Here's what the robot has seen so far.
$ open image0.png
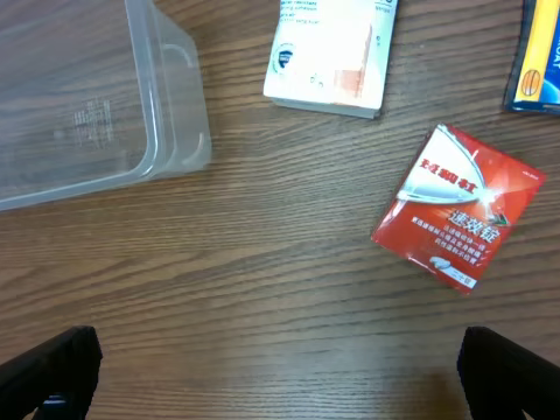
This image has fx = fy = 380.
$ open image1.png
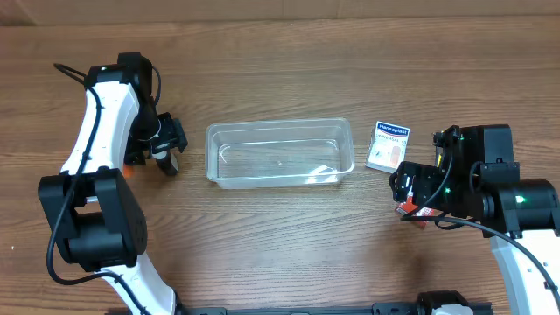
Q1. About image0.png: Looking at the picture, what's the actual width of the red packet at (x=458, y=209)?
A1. 7.1 cm

